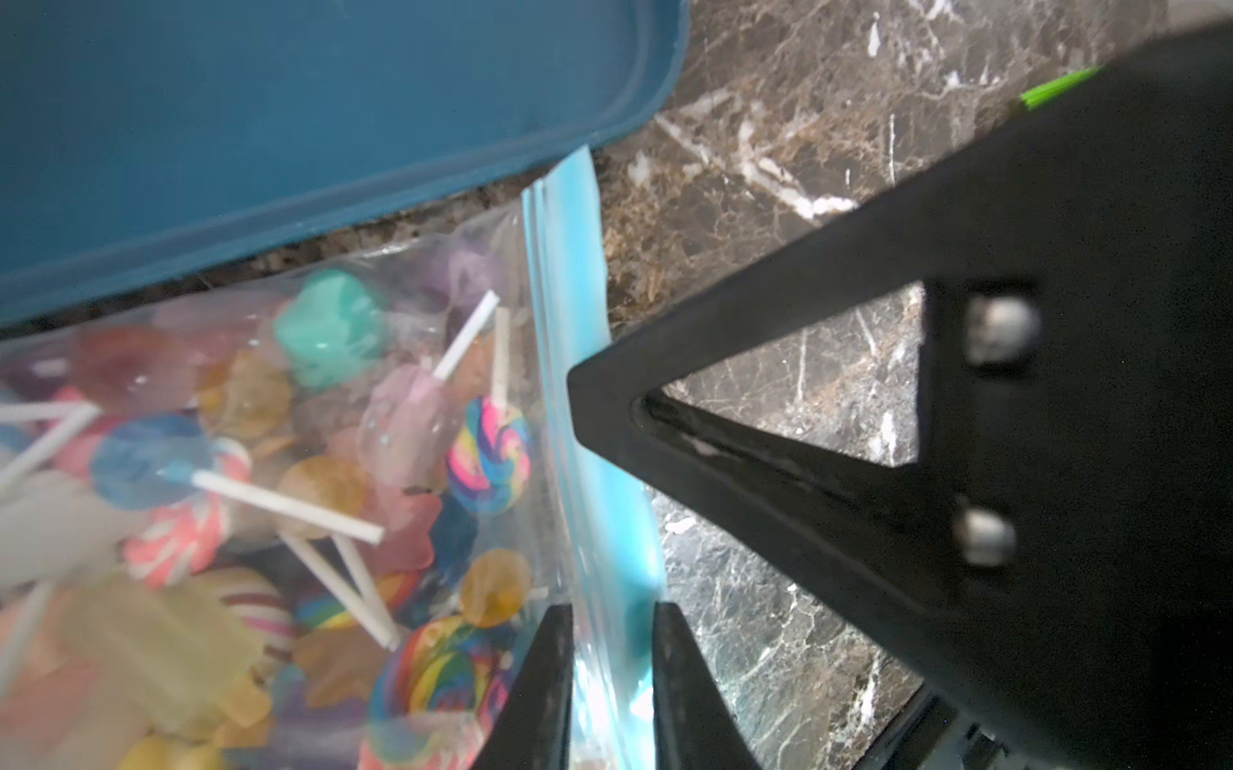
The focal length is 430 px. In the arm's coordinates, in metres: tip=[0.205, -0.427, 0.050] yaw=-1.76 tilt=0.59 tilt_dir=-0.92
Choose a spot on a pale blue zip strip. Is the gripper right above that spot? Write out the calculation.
Pale blue zip strip: at (631, 575)
Spot straight below the gripper: (610, 628)
Offset right in the picture ≈ 0.003 m
Offset up in the picture ≈ 0.012 m
Picture right, in the arm's axes = (cos(yaw), sin(yaw)) = (cos(-1.76), sin(-1.76)) = (-0.188, -0.982)
Picture up, in the arm's axes = (-sin(yaw), cos(yaw)) = (0.982, -0.188)
Move = offset right × picture right + offset up × picture up = 0.003 × (-0.188, -0.982) + 0.012 × (0.982, -0.188) = (0.011, -0.005) m
New position = tip + move = (0.205, -0.427) + (0.011, -0.005) = (0.216, -0.432) m
Distance to move = √(0.011² + (-0.005)²) = 0.012 m
Lined up (within 0.02 m)? 0.012 < 0.02, so yes
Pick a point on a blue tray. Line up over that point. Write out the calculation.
Blue tray: at (207, 132)
Spot straight below the gripper: (610, 628)
Offset right in the picture ≈ -0.075 m
Offset up in the picture ≈ 0.097 m
Picture right, in the arm's axes = (cos(yaw), sin(yaw)) = (cos(-1.76), sin(-1.76)) = (-0.188, -0.982)
Picture up, in the arm's axes = (-sin(yaw), cos(yaw)) = (0.982, -0.188)
Move = offset right × picture right + offset up × picture up = -0.075 × (-0.188, -0.982) + 0.097 × (0.982, -0.188) = (0.109, 0.055) m
New position = tip + move = (0.205, -0.427) + (0.109, 0.055) = (0.314, -0.372) m
Distance to move = √(0.109² + 0.055²) = 0.122 m
Lined up before moving (within 0.02 m)? 0.122 ≥ 0.02, so no
